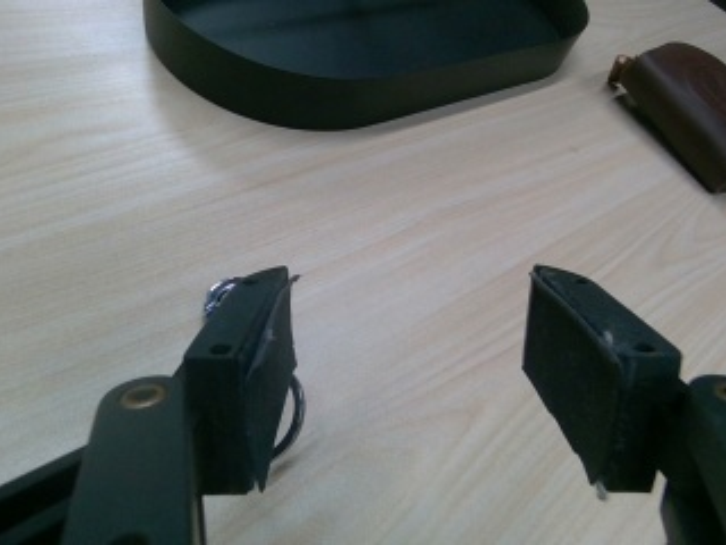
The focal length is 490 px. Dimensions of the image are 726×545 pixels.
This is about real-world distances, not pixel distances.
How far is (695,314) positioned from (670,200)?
0.264 ft

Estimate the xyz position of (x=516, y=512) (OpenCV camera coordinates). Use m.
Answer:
(0.049, 0.077, 0.158)

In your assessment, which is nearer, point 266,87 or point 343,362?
point 343,362

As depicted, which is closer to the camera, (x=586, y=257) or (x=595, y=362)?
(x=595, y=362)

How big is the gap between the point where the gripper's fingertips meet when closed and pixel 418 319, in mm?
78

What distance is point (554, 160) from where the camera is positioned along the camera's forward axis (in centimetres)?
27.4

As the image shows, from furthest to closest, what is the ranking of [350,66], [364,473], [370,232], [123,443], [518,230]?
[350,66]
[518,230]
[370,232]
[364,473]
[123,443]

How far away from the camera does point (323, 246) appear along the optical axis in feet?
0.65

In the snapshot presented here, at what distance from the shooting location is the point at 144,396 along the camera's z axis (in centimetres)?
7.0

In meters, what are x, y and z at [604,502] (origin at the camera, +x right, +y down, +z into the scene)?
(0.083, 0.079, 0.168)

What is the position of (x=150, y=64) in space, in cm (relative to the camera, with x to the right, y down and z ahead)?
(-10.0, -9.8, 23.0)

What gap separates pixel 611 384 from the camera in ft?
0.24

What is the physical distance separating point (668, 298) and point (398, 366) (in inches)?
5.82

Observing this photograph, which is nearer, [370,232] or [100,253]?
[100,253]

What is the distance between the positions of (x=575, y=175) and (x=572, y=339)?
0.701 ft

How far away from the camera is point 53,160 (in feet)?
0.61

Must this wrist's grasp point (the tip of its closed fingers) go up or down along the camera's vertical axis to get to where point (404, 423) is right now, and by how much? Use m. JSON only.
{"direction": "down", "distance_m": 0.043}

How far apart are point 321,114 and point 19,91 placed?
0.12 meters

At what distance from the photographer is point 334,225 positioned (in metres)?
0.20

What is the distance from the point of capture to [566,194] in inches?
10.18

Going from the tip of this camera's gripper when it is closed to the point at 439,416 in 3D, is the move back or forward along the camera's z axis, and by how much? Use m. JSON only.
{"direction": "forward", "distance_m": 0.056}

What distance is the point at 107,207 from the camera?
180 mm

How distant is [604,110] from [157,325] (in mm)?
304

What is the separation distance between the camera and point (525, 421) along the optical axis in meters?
0.18

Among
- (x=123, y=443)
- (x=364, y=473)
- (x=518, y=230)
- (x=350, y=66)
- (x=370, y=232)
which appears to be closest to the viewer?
(x=123, y=443)

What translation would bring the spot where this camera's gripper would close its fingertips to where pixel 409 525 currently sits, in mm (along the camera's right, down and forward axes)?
(4, 69, 34)

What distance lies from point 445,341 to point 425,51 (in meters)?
0.20
